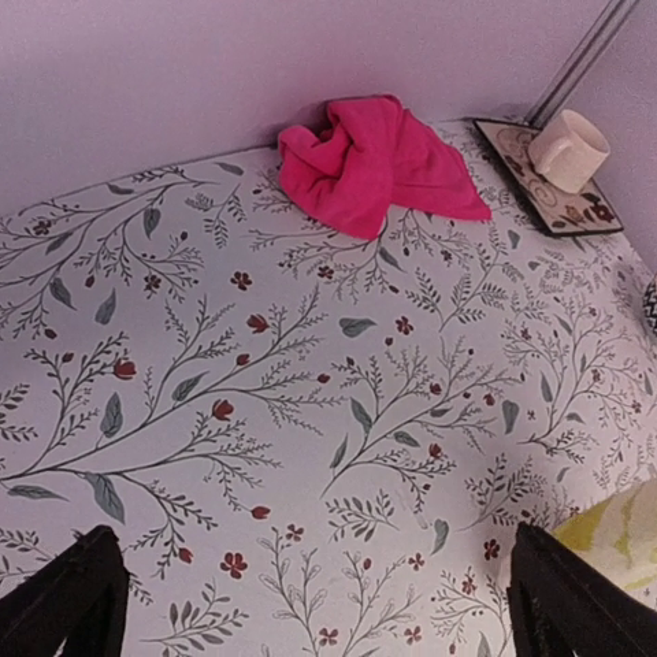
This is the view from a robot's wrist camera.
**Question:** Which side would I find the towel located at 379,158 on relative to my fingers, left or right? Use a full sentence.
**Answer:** The towel located at 379,158 lies to the gripper's right.

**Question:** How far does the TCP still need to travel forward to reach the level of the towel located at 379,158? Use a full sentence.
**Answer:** Moving straight along its axis, the tool tip reaches the level of the towel located at 379,158 after 351 mm.

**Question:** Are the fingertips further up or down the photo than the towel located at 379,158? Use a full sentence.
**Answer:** The fingertips are further down in the photo.

